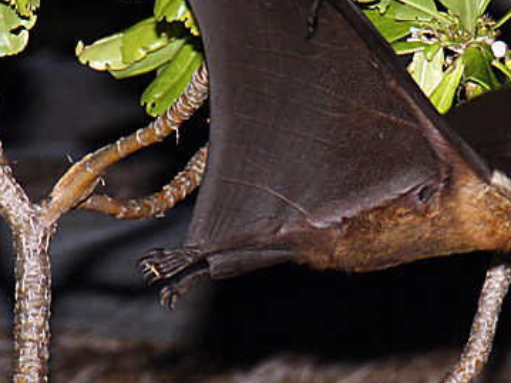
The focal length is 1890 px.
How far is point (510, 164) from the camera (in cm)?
112.7
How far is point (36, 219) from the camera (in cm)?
127.3
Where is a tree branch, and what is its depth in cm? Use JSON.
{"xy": [127, 147], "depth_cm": 128.7}
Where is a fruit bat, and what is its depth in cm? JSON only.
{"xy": [366, 111], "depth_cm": 116.8}
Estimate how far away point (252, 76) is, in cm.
118.1
